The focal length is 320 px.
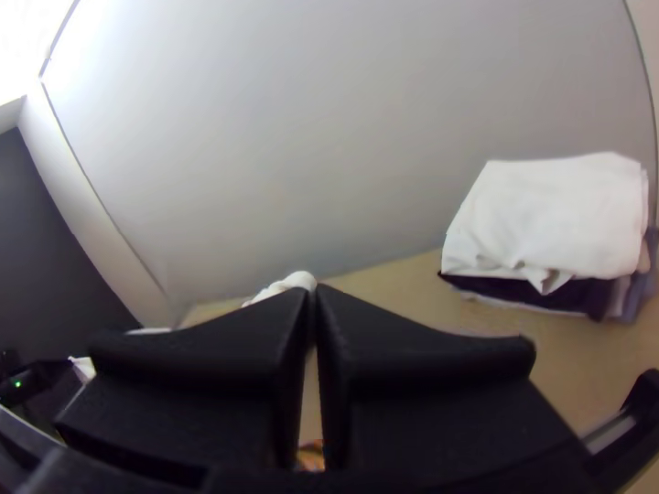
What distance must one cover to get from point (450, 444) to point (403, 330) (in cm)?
2.8

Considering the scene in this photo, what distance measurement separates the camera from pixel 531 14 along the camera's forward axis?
408mm

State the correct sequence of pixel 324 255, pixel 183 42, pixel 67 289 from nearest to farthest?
pixel 183 42 → pixel 324 255 → pixel 67 289

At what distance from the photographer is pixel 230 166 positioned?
2.684ft

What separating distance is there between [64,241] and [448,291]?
1888 millimetres

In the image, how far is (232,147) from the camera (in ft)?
2.563

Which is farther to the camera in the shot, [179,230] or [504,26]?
[179,230]

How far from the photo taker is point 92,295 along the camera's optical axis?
1430 millimetres

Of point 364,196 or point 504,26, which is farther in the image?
point 364,196

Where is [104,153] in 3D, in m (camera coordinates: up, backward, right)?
(0.333, -0.933, -0.855)

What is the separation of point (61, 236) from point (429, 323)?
1872 millimetres

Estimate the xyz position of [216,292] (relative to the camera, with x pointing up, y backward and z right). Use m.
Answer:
(-0.184, -1.165, -0.436)

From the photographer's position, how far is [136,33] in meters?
0.628

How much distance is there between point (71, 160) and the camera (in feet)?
3.346

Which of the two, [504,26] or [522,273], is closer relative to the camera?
[522,273]

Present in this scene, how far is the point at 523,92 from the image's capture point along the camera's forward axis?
517mm

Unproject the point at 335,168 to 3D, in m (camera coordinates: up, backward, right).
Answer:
(0.189, -0.745, 0.015)

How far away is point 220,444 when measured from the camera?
3.2 cm

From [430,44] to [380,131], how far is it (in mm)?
229

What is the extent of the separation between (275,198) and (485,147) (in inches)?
21.70

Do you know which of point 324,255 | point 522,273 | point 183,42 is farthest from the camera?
point 324,255

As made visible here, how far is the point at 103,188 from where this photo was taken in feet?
3.448

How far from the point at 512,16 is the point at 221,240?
102.4cm
